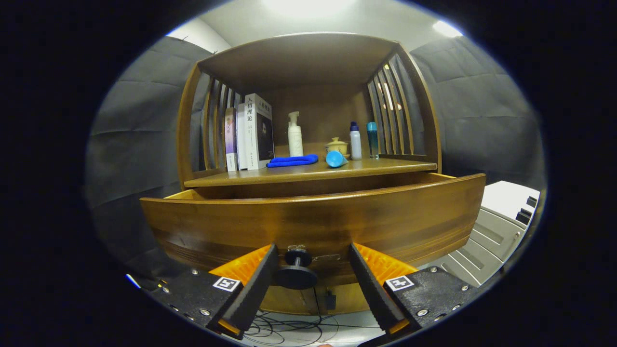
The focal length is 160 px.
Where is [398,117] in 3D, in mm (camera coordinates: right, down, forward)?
(231, -195, 352)

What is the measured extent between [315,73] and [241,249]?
59.4 centimetres

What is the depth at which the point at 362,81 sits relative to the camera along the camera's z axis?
485mm

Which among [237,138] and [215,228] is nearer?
[215,228]

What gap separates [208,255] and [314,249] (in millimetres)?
140

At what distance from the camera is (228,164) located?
1.486 feet

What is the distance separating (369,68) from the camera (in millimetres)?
372

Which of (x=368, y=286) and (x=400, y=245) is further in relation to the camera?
(x=400, y=245)

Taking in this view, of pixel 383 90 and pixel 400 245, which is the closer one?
pixel 400 245

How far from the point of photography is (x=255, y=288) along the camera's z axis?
73 millimetres

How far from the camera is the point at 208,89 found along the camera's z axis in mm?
312

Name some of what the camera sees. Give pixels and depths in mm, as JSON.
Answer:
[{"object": "white pump bottle", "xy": [295, 135], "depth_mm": 485}, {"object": "wooden drawer", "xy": [314, 221], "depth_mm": 135}, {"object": "yellow lidded pot", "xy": [337, 145], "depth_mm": 462}, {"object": "folded blue cloth", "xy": [292, 161], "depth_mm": 450}, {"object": "countertop stand books", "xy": [251, 133], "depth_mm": 414}, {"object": "dark round knob", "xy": [296, 275], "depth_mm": 108}]

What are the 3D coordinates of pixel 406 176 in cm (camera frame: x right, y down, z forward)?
(19.7, -0.8, 29.4)

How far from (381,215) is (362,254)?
4.4cm

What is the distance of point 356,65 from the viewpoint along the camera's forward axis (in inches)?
14.31

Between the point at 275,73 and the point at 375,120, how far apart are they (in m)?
0.406

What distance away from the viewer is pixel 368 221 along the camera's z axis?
135mm

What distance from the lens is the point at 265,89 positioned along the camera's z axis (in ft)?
1.743
